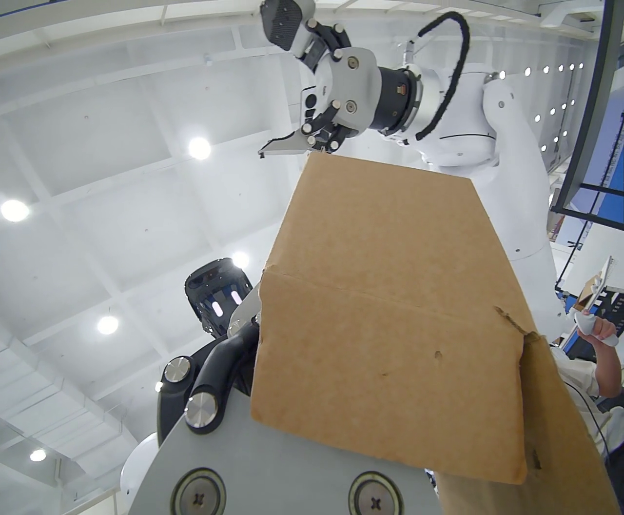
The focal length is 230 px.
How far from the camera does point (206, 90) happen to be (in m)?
3.052

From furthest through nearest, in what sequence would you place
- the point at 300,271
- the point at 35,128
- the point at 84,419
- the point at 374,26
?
1. the point at 84,419
2. the point at 374,26
3. the point at 35,128
4. the point at 300,271

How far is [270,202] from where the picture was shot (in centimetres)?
388.5

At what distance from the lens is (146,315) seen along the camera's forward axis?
398.9 centimetres

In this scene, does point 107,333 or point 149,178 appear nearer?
point 149,178

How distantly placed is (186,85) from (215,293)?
3561 millimetres

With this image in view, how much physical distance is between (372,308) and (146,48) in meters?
4.067

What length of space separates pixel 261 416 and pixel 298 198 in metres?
0.065

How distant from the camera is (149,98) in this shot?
114.57 inches

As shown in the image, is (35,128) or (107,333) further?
(107,333)

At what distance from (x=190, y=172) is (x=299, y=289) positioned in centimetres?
385.5

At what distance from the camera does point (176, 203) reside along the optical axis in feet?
11.533

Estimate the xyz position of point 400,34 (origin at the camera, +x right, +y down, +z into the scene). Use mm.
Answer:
(1613, -3280, 3189)

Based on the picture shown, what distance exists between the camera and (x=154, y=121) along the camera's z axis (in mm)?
3045

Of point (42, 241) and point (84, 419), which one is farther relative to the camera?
point (84, 419)

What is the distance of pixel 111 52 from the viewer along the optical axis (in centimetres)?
260.0

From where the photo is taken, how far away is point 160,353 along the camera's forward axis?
427.2 cm

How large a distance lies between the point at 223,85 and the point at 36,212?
300.6cm

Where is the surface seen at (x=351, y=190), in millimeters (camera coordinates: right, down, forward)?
(21, -24, 87)

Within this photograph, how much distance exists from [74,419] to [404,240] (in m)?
5.831

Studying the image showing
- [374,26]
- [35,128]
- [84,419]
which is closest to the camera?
[35,128]

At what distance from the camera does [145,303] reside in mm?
3914

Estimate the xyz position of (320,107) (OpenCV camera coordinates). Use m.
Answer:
(0.026, -0.148, 0.231)
